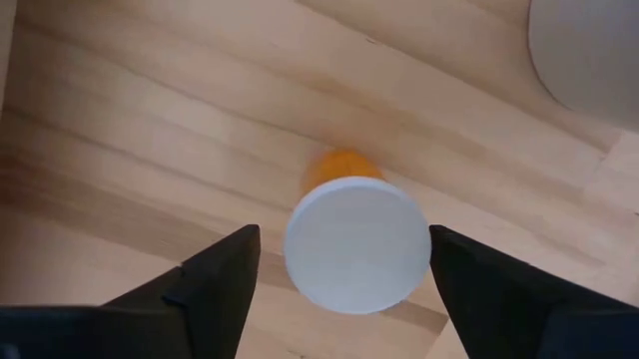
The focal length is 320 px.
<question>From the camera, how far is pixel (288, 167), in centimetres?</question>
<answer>16.1 centimetres</answer>
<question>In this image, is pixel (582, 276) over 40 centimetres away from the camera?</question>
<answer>no</answer>
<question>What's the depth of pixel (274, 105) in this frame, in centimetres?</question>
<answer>15.3 centimetres</answer>
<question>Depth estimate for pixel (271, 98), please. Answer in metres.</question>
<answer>0.152 metres</answer>
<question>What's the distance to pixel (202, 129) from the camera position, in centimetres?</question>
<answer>15.6 centimetres</answer>
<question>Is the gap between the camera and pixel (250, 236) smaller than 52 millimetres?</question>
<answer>no</answer>
